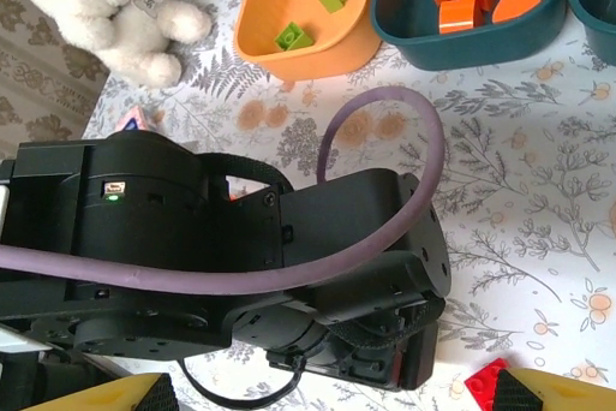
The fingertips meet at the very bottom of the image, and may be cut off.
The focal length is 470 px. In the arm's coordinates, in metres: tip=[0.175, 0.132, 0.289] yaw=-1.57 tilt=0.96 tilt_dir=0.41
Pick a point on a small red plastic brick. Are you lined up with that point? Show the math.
Small red plastic brick: at (483, 385)
Going straight down, the gripper lands at: (539, 404)
Error right in the picture ≈ -0.030 m
Error up in the picture ≈ 0.014 m
Picture right, in the arm's axes = (cos(yaw), sin(yaw)) = (cos(-1.57), sin(-1.57)) = (0.001, -1.000)
Picture up, in the arm's axes = (-sin(yaw), cos(yaw)) = (1.000, 0.001)
Move = error right × picture right + error up × picture up = -0.030 × (0.001, -1.000) + 0.014 × (1.000, 0.001) = (0.014, 0.030) m
Target = tip + move = (0.175, 0.132) + (0.014, 0.030) = (0.189, 0.162) m
Length of the move = √(0.014² + 0.030²) = 0.033 m
Lined up (within 0.02 m)? 0.033 ≥ 0.02, so no
